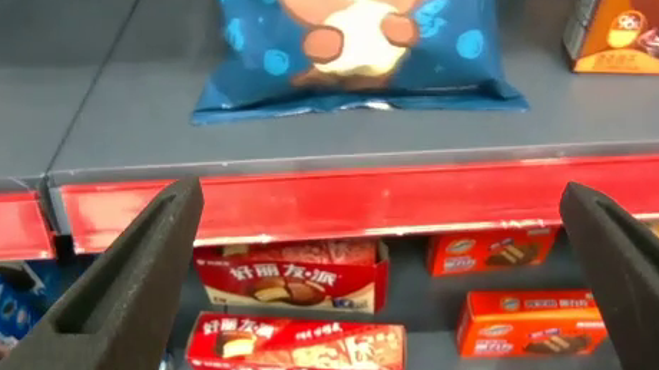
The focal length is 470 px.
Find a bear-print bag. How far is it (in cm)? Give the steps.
Position in the image: (361, 26)
Endpoints: (226, 36), (496, 24)
Apparent size = sqrt((496 - 226)^2 + (36 - 24)^2) = 270 px
Actual size ≈ 14.4 cm
Distance from the camera = focal length * actual size / apparent size = 470 * 14.4 / 270 = 25.1 cm
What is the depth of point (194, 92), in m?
0.295
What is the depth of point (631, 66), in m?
0.297
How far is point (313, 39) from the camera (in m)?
0.236
